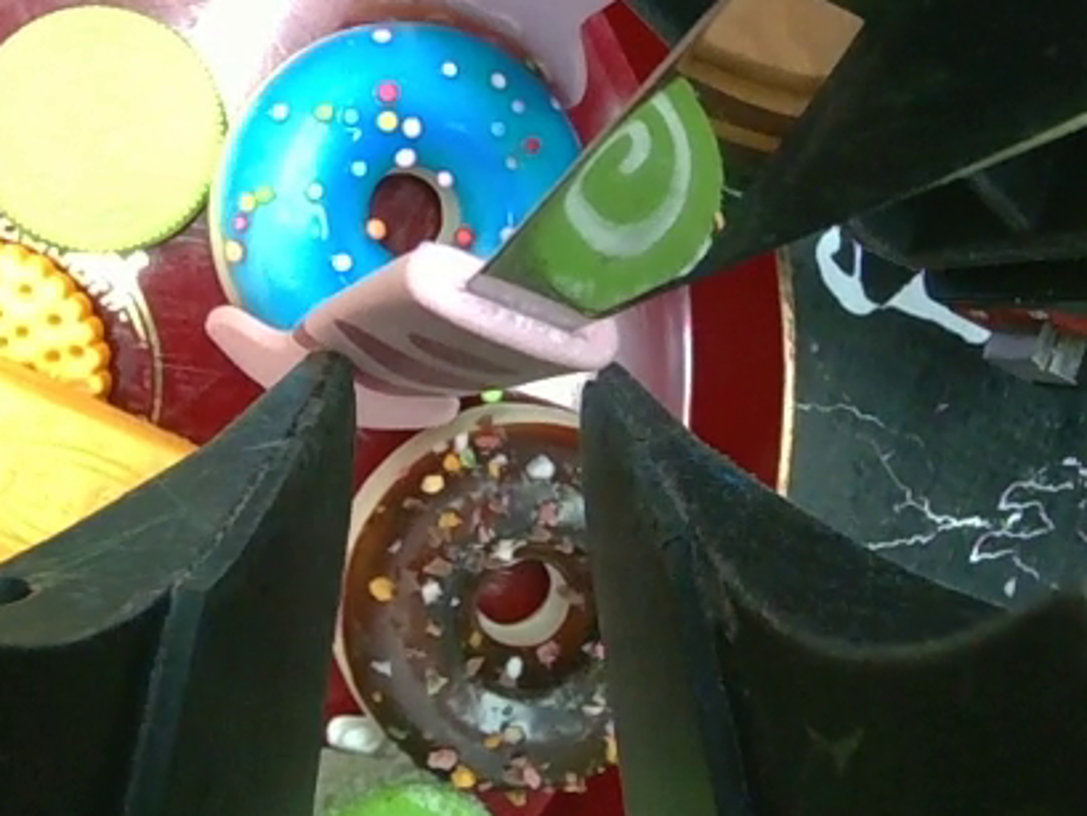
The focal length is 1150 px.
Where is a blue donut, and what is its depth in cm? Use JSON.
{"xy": [405, 99], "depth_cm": 18.6}
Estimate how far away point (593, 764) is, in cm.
20.0
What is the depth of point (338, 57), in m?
0.190
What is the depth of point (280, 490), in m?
0.098
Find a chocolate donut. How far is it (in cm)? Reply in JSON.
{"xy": [482, 687], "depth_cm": 19.8}
